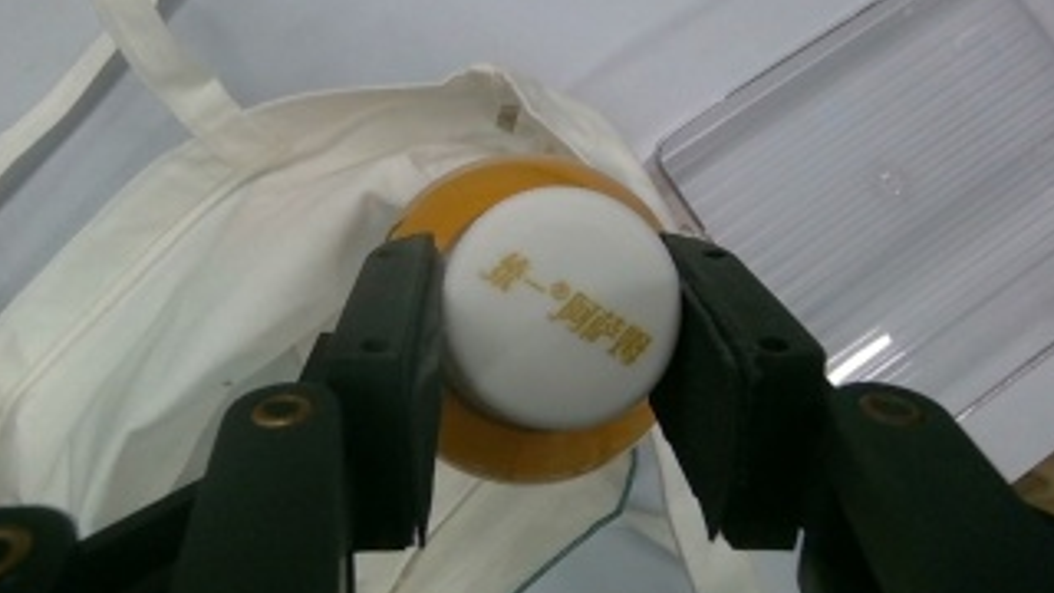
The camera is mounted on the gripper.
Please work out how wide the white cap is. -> 29mm
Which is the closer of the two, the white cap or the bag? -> the white cap
